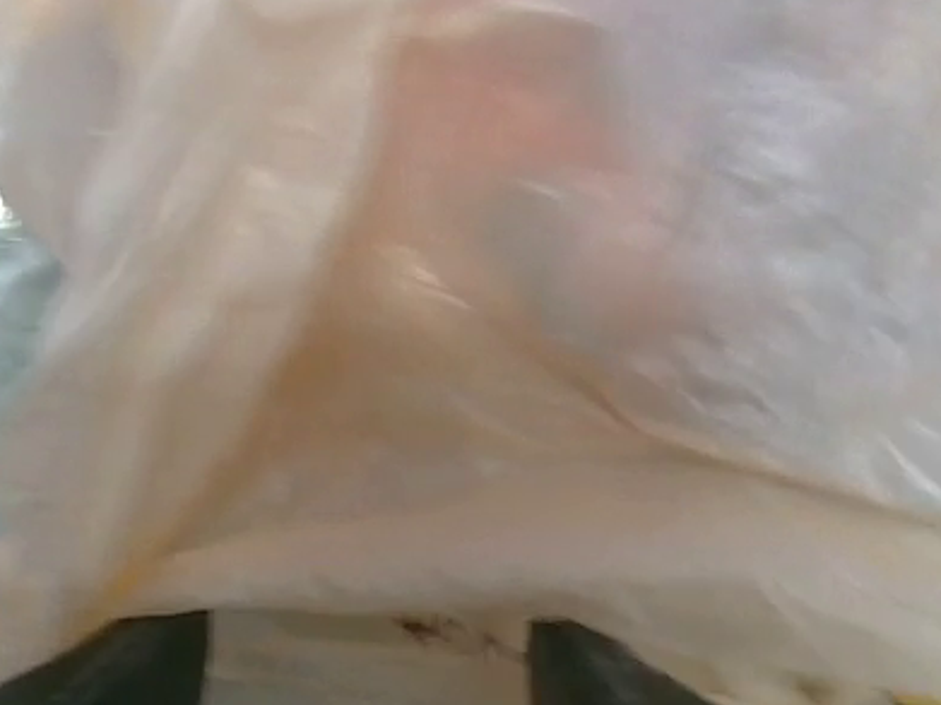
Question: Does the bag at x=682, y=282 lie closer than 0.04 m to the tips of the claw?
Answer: No

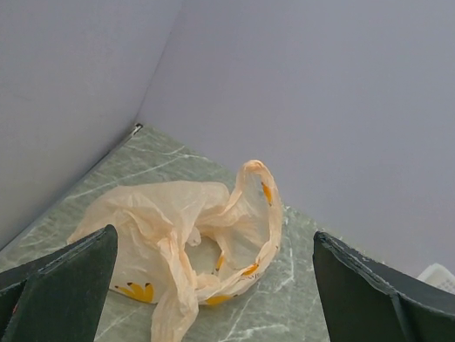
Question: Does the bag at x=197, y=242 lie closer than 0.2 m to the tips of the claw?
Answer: No

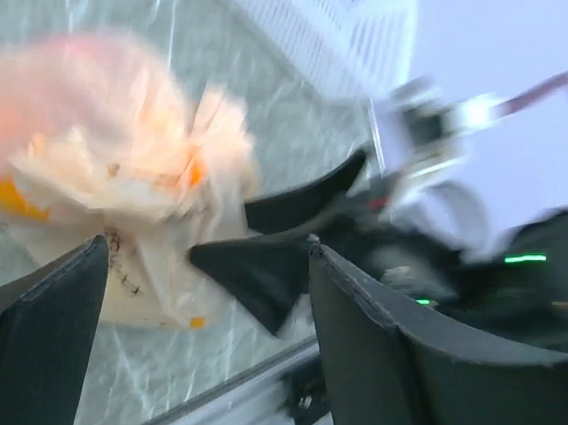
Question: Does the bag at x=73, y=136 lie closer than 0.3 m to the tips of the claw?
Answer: Yes

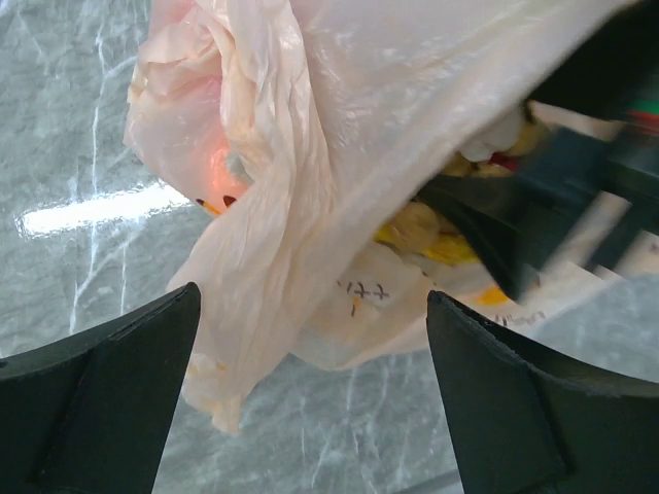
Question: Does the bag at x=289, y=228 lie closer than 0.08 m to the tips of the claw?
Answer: Yes

